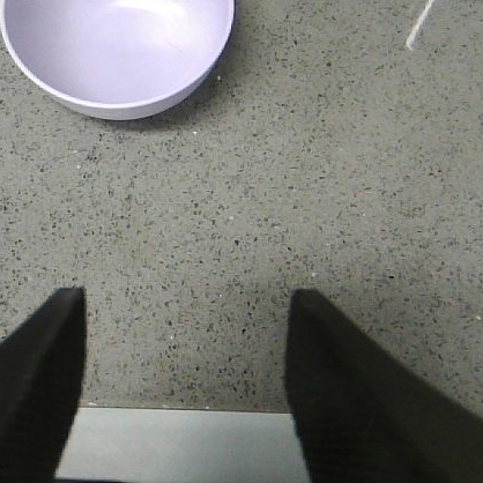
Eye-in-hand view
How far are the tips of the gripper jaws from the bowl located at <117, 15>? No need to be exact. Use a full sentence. The bowl located at <117, 15> lies roughly 30 cm from the fingertips.
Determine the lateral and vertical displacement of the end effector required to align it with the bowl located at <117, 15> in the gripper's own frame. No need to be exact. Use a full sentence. In gripper coordinates, pointing the fingers straight at the bowl located at <117, 15> calls for a shift of 4 cm to the left and 4 cm up.
